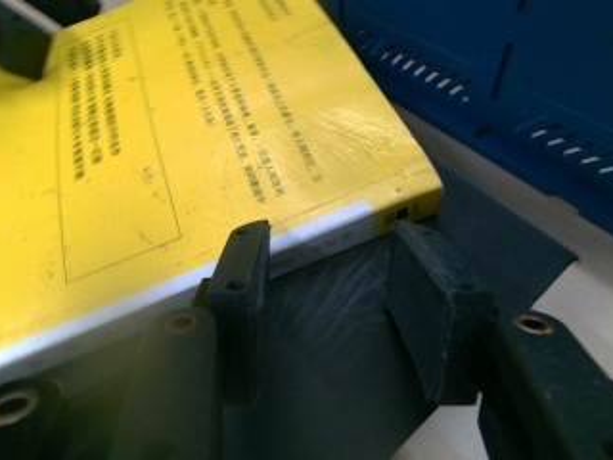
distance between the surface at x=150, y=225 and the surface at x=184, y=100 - 0.06 metres
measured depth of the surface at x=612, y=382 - 0.06 metres
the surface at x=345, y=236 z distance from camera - 0.11 metres
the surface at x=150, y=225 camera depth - 0.11 metres
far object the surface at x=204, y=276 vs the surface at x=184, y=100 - the surface at x=184, y=100
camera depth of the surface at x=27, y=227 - 0.12 metres
